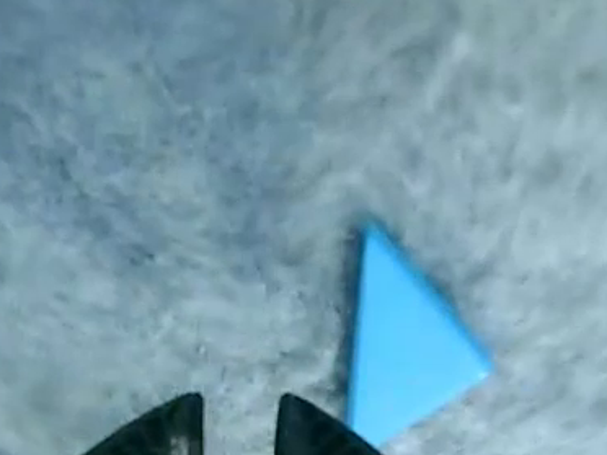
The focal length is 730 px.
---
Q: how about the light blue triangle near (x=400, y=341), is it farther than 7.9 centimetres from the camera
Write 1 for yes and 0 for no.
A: 1
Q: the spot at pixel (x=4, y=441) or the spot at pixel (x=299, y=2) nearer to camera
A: the spot at pixel (x=299, y=2)
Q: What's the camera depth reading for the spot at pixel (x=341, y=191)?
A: roughly 12.7 centimetres
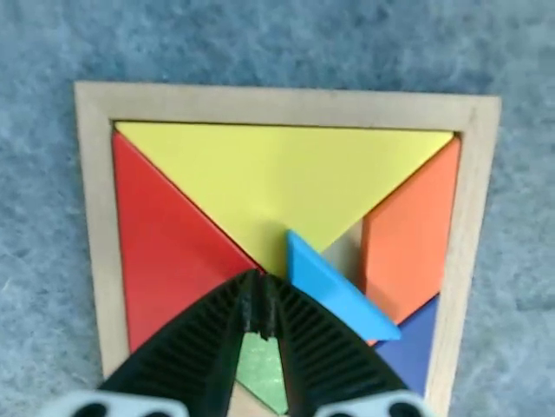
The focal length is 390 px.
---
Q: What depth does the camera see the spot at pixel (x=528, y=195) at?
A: roughly 12.9 centimetres
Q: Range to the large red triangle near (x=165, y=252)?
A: roughly 12.0 centimetres
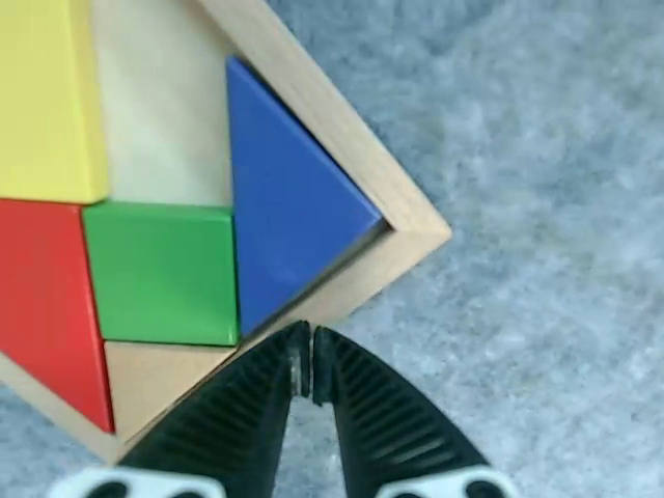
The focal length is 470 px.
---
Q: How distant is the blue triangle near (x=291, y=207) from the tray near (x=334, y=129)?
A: roughly 2.0 centimetres
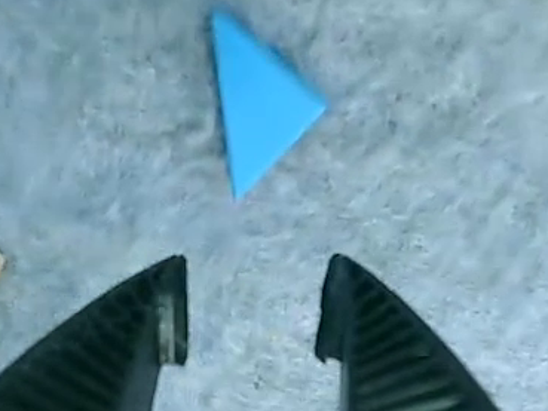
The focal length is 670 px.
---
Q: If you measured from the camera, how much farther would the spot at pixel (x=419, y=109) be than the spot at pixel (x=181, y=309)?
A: roughly 5.2 centimetres
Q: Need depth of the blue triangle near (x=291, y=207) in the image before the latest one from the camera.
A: roughly 10.8 centimetres
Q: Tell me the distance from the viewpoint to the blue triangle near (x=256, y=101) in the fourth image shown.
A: roughly 15.8 centimetres
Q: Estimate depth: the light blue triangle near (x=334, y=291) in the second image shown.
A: roughly 11.5 centimetres
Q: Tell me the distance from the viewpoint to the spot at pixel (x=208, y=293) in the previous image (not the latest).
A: roughly 11.6 centimetres
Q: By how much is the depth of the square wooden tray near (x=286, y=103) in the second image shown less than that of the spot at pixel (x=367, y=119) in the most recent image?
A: 6.0 centimetres
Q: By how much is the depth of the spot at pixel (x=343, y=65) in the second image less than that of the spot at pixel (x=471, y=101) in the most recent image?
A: 5.2 centimetres
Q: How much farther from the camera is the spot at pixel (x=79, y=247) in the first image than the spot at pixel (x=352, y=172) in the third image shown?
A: 2.5 centimetres
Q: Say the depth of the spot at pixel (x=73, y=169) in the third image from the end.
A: roughly 12.1 centimetres
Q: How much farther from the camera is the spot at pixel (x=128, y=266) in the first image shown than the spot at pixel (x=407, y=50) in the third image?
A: 2.8 centimetres
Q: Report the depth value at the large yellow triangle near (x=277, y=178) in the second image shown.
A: roughly 11.5 centimetres
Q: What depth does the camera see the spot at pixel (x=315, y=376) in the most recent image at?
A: roughly 20.9 centimetres
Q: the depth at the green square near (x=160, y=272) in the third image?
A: roughly 11.4 centimetres
